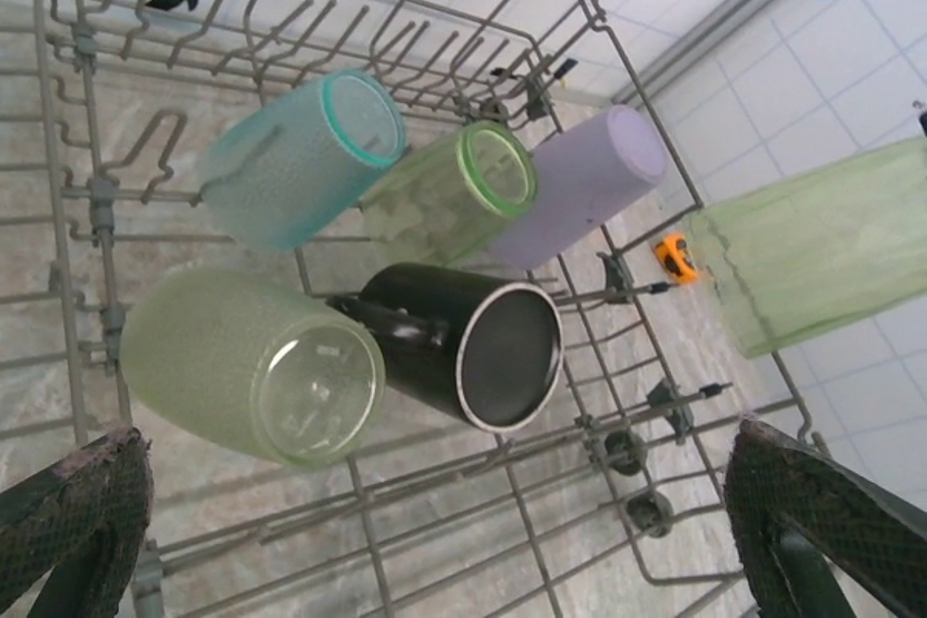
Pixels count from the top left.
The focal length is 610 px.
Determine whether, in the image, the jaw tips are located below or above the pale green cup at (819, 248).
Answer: In the image, the jaw tips are below the pale green cup at (819, 248).
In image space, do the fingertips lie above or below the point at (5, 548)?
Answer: The fingertips appear above the point at (5, 548) in the image.
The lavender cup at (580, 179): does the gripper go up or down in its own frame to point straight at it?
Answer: For pointing at the lavender cup at (580, 179), the required vertical shift in the gripper's own frame is down.
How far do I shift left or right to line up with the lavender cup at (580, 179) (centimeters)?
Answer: Looks like 9.6 cm right.
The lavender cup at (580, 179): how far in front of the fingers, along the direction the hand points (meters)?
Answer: 0.309 m forward.
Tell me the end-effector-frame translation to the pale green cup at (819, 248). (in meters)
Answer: Measured from the fingertips in the gripper frame, the pale green cup at (819, 248) lies 0.187 m right, 0.060 m down and 0.191 m forward.
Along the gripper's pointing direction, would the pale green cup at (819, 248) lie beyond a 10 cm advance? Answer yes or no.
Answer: Yes
